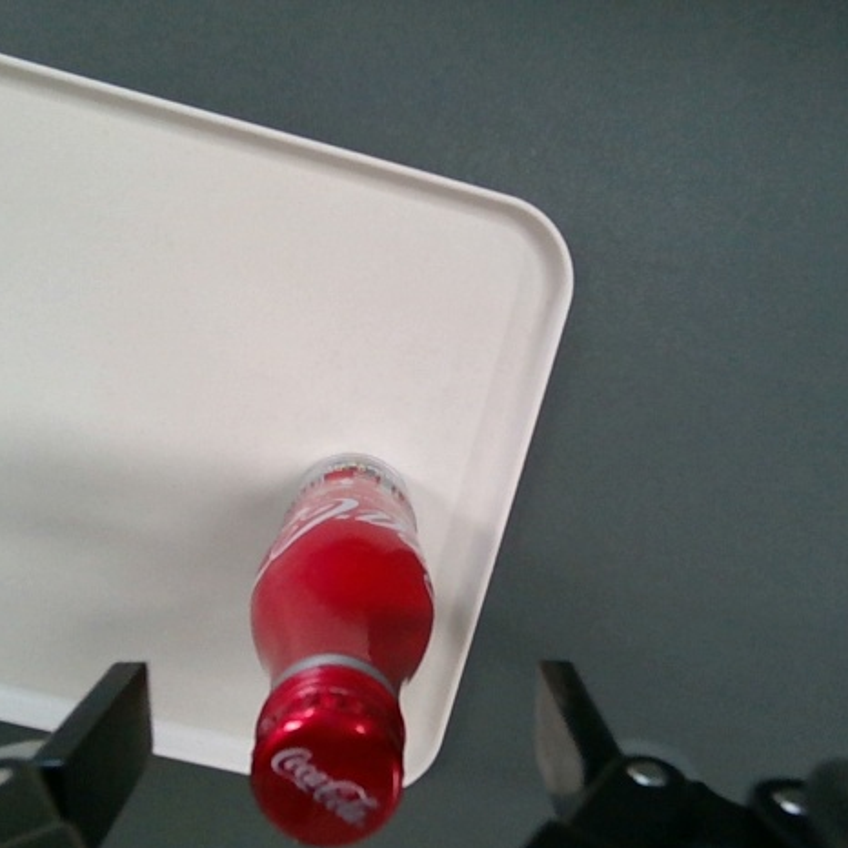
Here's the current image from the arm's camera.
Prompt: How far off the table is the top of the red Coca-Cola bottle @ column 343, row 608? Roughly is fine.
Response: ~0.17 metres

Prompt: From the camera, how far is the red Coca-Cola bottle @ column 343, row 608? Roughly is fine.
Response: ~0.17 metres

